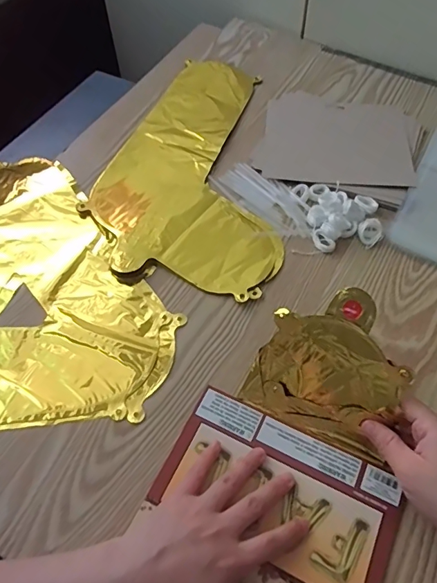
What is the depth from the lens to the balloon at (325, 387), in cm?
38.7
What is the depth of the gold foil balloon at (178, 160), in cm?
59.5
